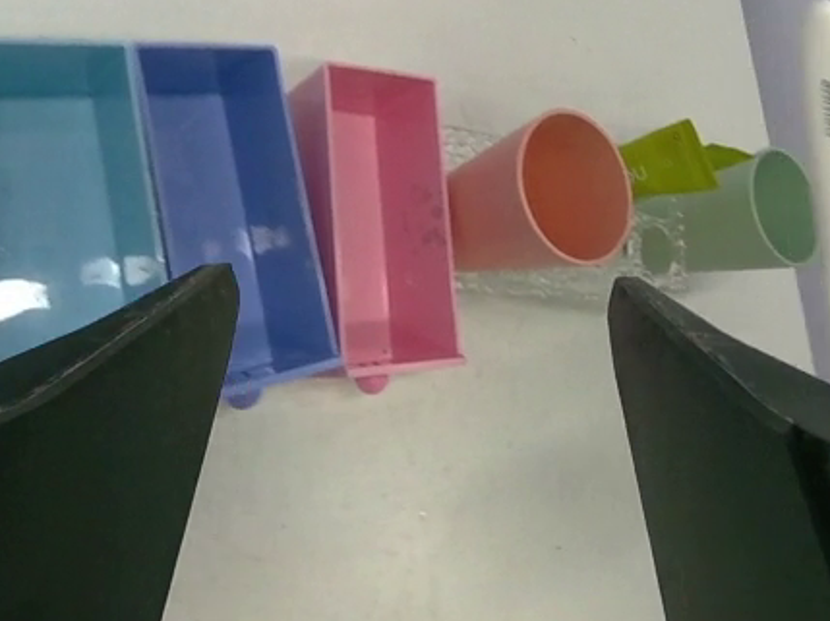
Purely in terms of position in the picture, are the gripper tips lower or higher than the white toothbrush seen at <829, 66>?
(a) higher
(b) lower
b
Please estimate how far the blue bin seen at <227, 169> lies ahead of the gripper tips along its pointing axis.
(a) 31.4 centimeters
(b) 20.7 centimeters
b
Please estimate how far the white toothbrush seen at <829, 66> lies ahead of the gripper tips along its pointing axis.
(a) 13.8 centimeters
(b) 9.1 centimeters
b
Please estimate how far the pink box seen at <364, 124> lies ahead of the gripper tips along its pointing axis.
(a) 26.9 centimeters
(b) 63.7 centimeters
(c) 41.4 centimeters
a
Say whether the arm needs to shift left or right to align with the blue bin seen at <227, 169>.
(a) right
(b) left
b
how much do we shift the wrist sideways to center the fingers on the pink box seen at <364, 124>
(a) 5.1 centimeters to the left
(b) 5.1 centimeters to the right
a
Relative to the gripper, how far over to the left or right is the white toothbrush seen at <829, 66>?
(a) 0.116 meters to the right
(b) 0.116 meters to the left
a
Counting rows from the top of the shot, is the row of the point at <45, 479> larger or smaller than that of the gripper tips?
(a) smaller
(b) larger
b
